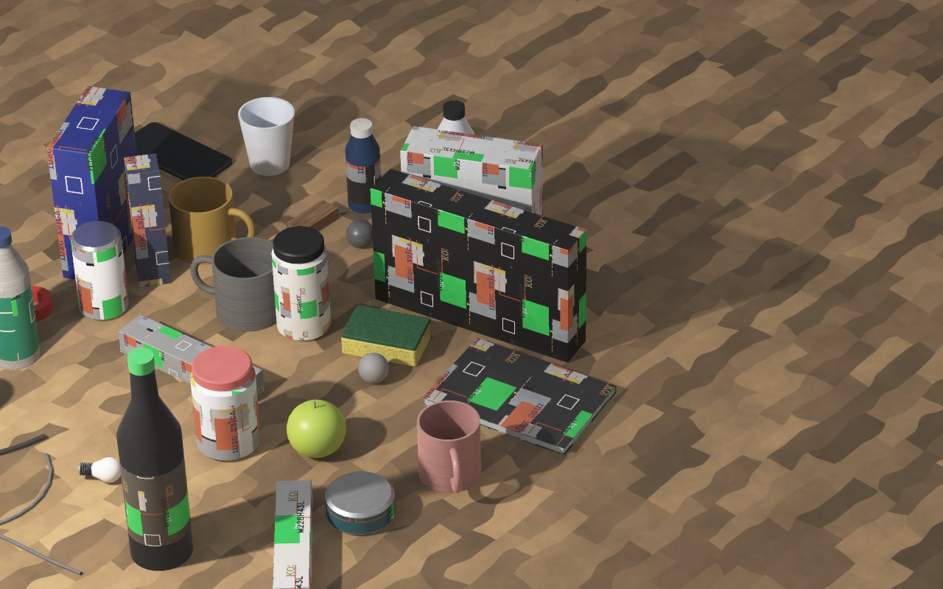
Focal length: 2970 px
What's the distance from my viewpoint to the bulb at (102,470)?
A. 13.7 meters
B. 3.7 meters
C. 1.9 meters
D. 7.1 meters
B
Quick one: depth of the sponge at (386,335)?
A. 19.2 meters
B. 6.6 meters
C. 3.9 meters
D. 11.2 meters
C
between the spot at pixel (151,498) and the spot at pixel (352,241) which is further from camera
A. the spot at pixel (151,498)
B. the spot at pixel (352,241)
B
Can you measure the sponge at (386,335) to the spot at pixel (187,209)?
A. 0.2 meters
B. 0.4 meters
B
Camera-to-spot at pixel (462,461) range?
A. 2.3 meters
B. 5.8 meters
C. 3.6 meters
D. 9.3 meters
C
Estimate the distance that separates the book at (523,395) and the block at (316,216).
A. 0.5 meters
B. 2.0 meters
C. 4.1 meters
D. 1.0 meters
A
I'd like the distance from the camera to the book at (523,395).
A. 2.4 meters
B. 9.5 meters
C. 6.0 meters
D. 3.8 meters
D
